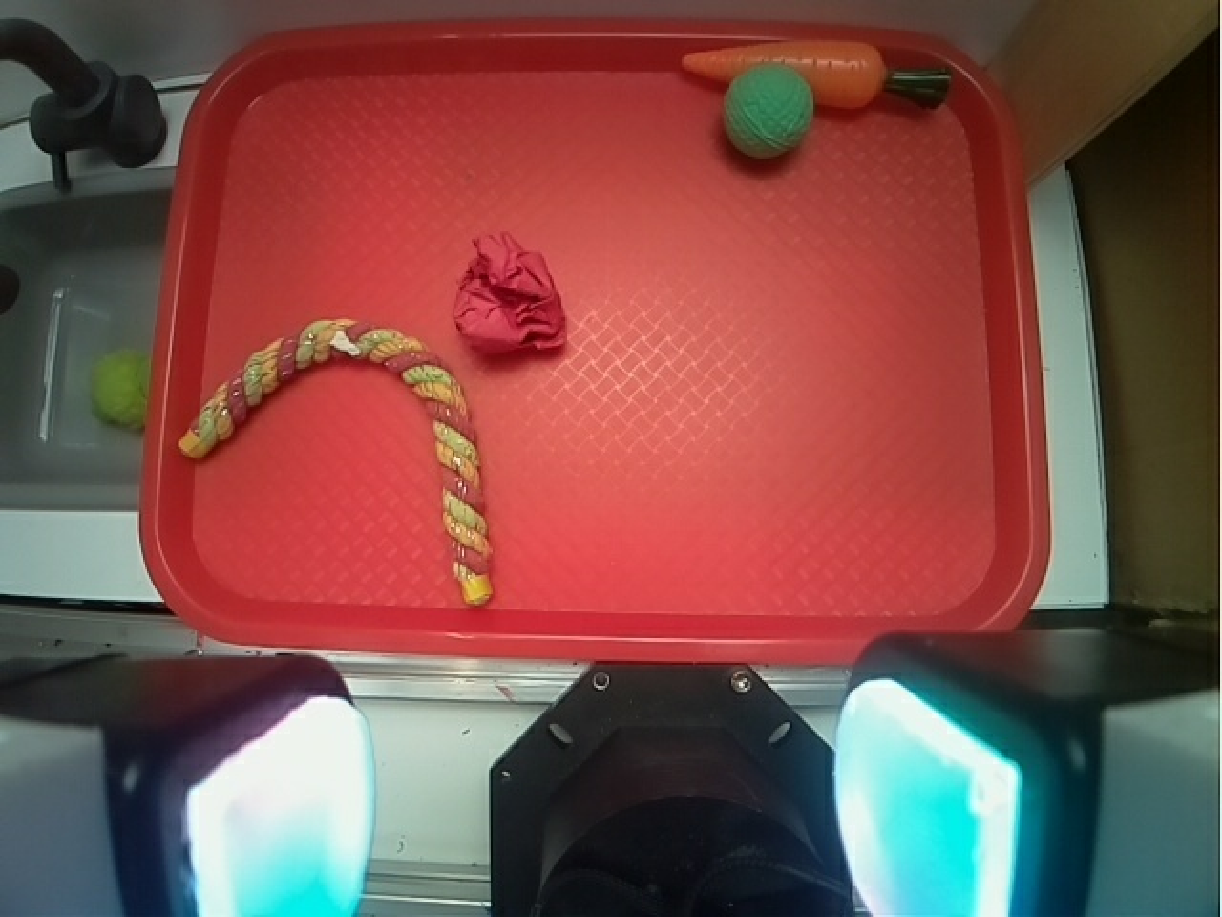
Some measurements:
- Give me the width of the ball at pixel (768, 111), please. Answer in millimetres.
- Approximately 42 millimetres.
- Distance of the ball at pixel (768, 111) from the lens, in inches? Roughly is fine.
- Approximately 11 inches.
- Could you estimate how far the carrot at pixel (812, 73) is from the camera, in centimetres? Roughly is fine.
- Approximately 29 centimetres.
